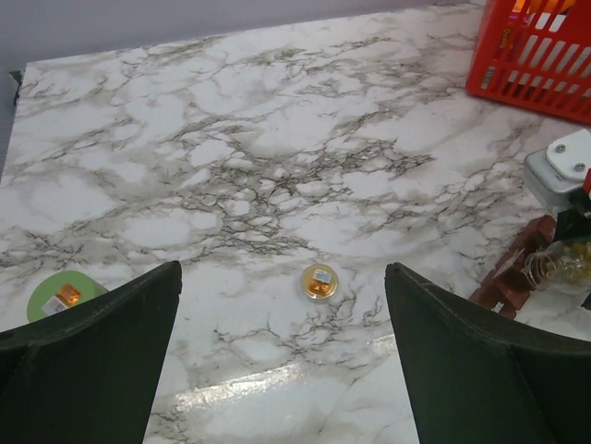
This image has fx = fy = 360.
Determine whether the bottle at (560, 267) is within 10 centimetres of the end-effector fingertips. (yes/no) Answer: no
